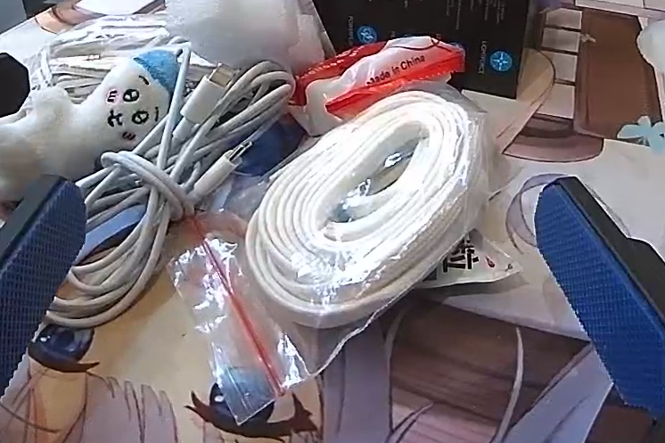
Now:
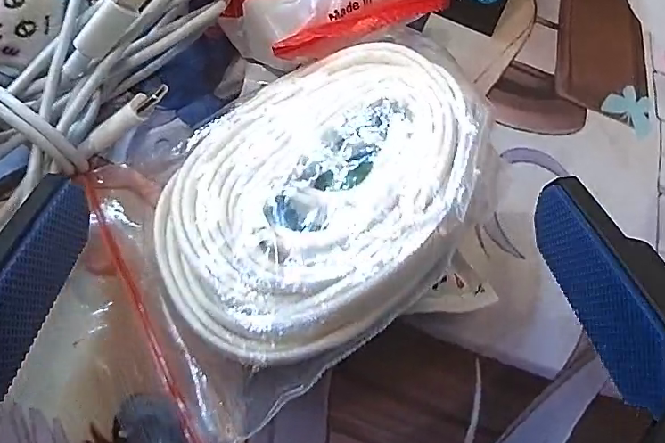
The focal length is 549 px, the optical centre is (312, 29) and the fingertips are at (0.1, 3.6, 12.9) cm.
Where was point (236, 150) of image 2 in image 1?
[304, 176]
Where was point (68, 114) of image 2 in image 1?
[177, 167]
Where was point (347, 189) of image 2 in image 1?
[385, 188]
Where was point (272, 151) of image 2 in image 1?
[330, 173]
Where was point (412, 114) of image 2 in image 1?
[428, 131]
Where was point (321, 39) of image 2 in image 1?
[360, 96]
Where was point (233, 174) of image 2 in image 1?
[302, 192]
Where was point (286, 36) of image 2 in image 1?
[335, 97]
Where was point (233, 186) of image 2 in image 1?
[302, 200]
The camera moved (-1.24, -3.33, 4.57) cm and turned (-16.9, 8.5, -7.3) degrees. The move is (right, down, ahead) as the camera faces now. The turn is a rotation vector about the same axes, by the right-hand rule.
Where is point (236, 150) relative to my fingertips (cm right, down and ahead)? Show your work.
Match in image 1: (304, 176)
Lens distortion: small
Corrected for the turn = (304, 176) rotated by (16.9, -8.5, 7.3) degrees = (215, 4)
Shift in y = 4 − 150 = -146 px
Pixels from centre = 4 − 29 = -25 px
Depth = (focal length × move down − pixels from centre × move ahead) / shift = (549 × (-3.33) − (-25) × 4.57) / (-146) = (-1828.17 − (-114.25)) / (-146) = -1713.92 / (-146) = 11.7 cm
Right of the camera = (x − centre x) × depth / focal length = (236 − 312) × 11.7 / 549 = -1.6 cm
Down from the camera = (y − centre y) × depth / focal length = (150 − 29) × 11.7 / 549 = 2.6 cm
Offset = (right, down, depth) − fingertips = (-1.6, 2.6, 11.7) − (0.1, 3.6, 12.9) = (-1.7, -1.0, -1.2) cm
Between the fingers? maybe
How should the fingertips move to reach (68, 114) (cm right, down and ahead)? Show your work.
Match in image 1: (177, 167)
Lens distortion: noticeable, but triangulation still works here
Corrected for the turn = (177, 167) rotated by (16.9, -8.5, 7.3) degrees = (84, -19)
Shift in y = -19 − 114 = -133 px
Pixels from centre = -19 − 29 = -48 px
Depth = (focal length × move down − pixels from centre × move ahead) / shift = (549 × (-3.33) − (-48) × 4.57) / (-133) = (-1828.17 − (-219.36)) / (-133) = -1608.81 / (-133) = 12.1 cm
Right of the camera ≈ -5.8 cm
Down from the camera ≈ 2.0 cm
Offset = (right, down, depth) − fingertips = (-5.8, 2.0, 12.1) − (0.1, 3.6, 12.9) = (-5.9, -1.6, -0.8) cm
Between the fingers? no
